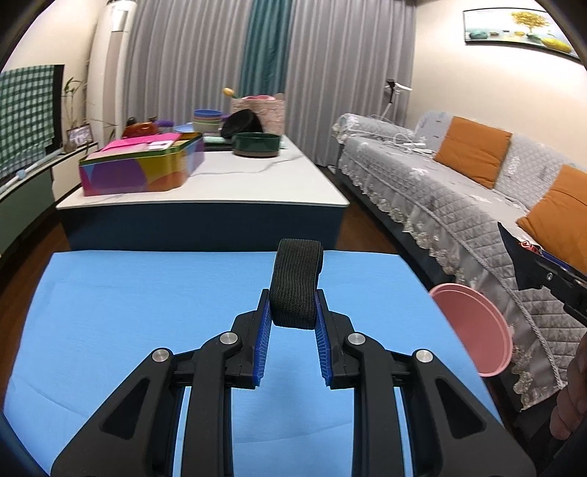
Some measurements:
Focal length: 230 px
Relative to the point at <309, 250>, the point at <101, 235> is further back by 18.9 cm.
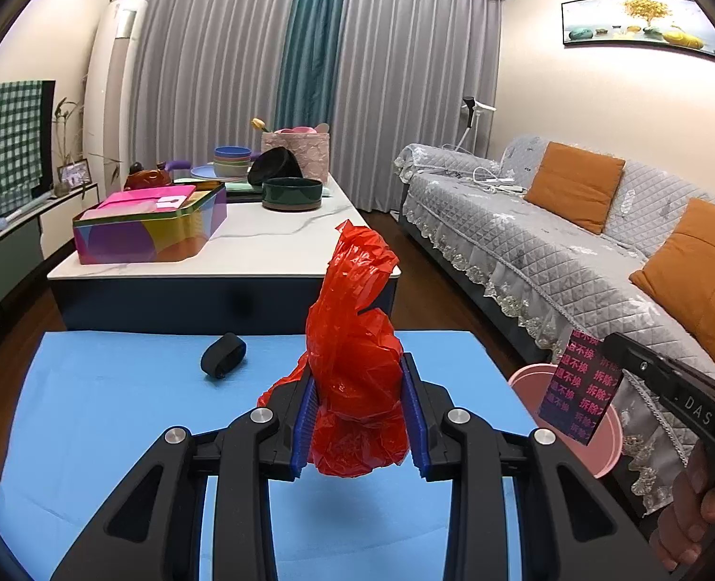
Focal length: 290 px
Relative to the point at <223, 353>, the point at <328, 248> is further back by 14.4 cm.
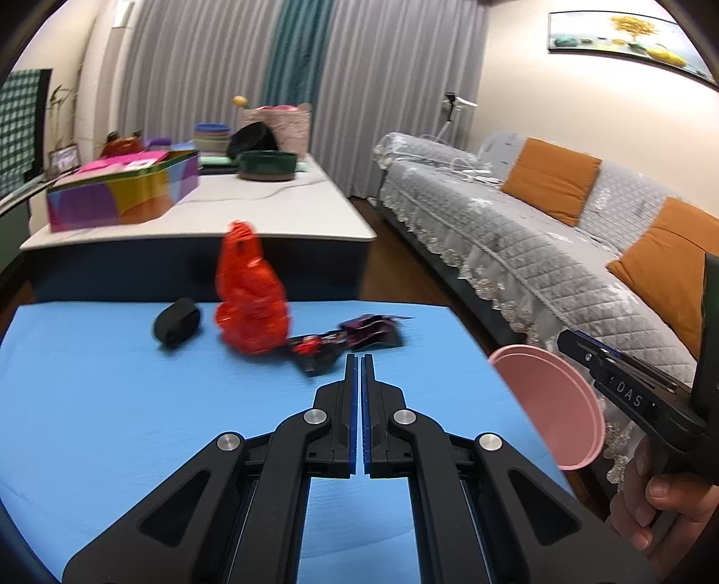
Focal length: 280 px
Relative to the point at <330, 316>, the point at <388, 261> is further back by 94.1 cm.
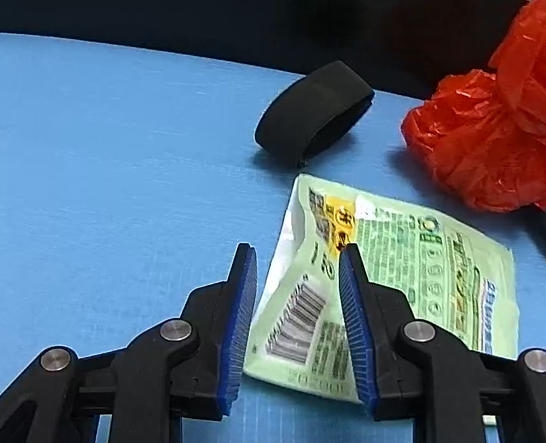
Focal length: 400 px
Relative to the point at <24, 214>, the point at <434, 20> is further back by 5.0 cm.
